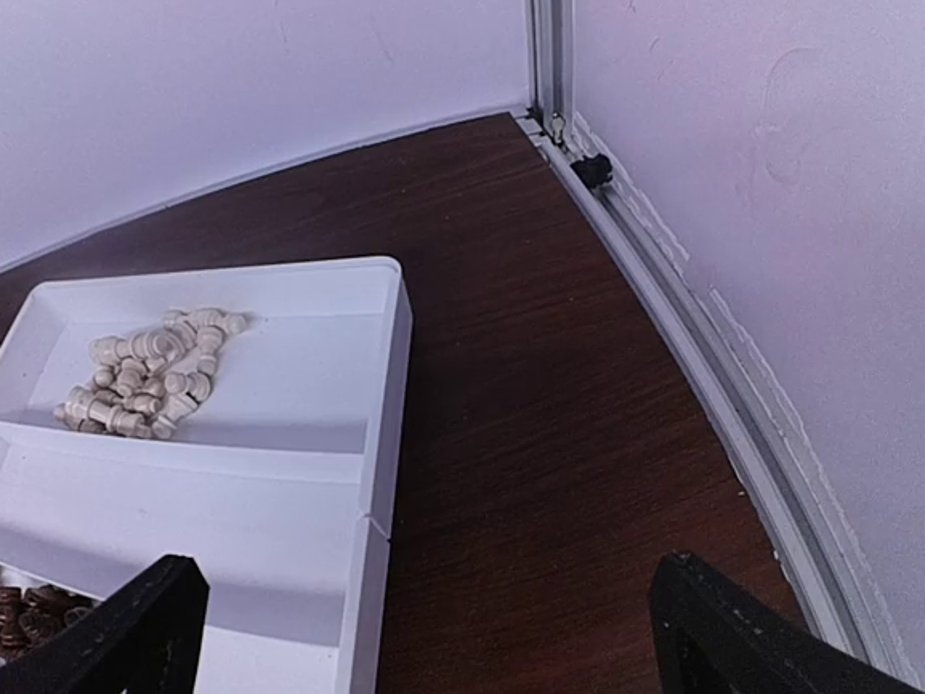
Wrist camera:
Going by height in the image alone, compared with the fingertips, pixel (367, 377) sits higher.
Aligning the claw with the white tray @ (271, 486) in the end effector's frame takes 7.3 cm left and 9.0 cm down.
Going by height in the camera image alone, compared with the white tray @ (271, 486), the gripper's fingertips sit lower.
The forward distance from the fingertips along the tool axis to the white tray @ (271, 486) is 12.6 cm.
